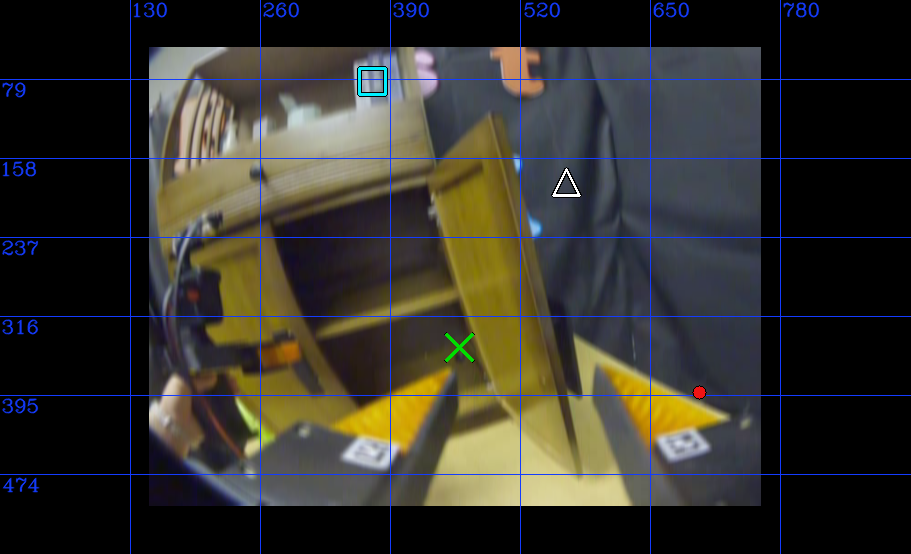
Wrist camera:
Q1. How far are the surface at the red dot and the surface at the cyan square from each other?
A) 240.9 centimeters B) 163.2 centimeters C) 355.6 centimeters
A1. B)

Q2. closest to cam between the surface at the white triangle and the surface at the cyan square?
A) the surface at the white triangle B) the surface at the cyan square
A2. B)

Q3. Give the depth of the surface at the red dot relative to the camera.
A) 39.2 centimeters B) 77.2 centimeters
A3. B)

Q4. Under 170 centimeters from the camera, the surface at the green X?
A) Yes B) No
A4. A)

